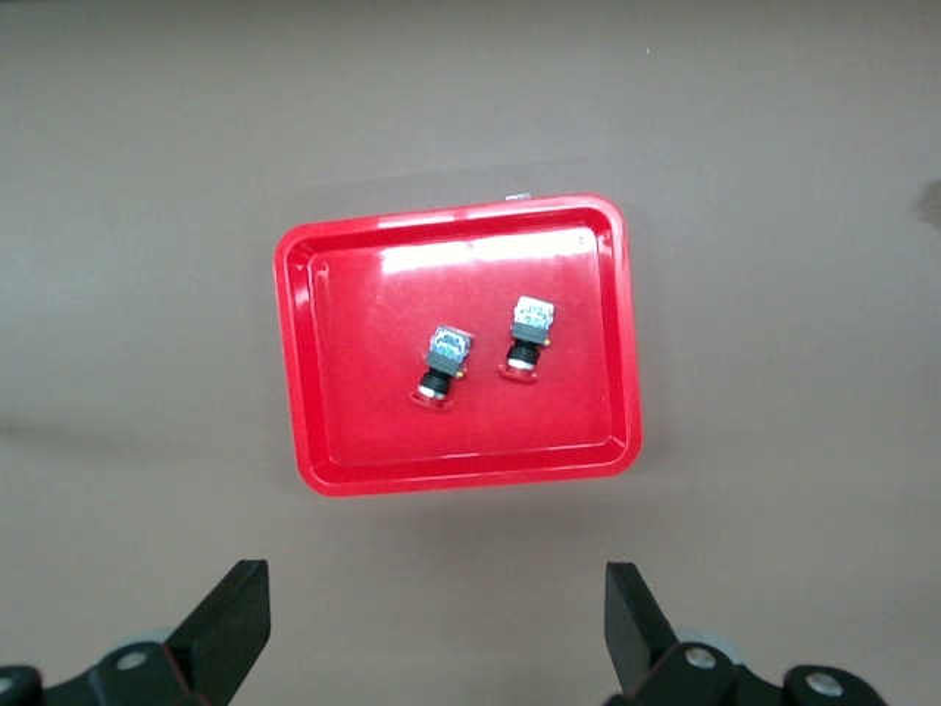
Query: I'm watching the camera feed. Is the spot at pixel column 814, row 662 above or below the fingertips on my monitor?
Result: below
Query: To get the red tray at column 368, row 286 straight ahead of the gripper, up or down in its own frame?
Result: up
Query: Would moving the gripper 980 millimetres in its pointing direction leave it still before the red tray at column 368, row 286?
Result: no
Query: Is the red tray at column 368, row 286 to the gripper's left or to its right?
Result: left
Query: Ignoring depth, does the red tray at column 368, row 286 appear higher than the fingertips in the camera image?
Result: yes
